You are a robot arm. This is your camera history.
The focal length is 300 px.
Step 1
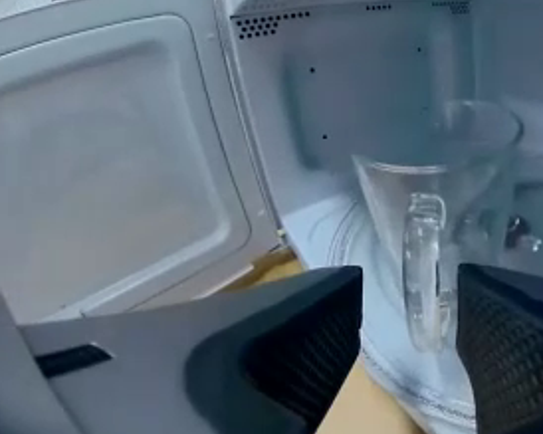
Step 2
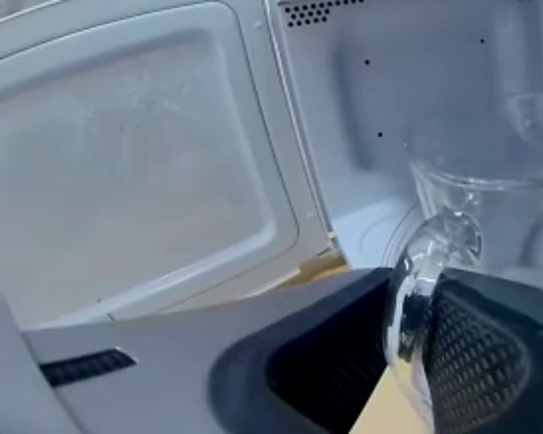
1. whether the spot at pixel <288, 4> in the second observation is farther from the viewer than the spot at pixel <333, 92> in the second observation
No
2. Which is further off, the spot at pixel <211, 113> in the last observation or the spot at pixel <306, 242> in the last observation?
The spot at pixel <306, 242> in the last observation
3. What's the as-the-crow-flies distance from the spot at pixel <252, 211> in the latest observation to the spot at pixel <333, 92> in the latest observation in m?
0.111 m
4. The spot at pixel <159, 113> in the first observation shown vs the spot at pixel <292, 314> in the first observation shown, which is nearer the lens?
The spot at pixel <292, 314> in the first observation shown
